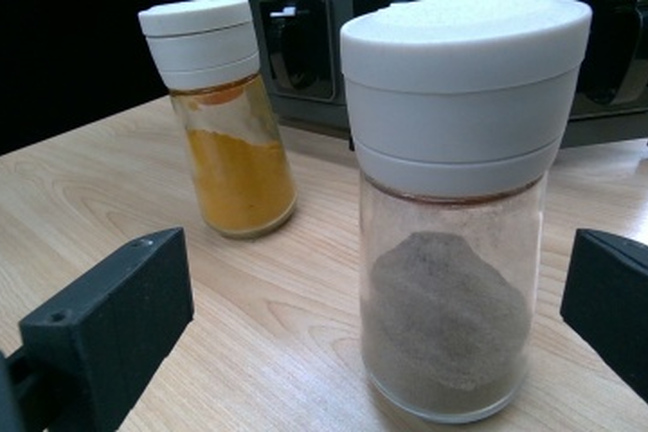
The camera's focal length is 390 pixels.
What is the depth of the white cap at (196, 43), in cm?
21.9
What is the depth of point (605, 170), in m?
0.318
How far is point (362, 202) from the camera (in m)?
0.128
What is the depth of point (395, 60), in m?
0.090
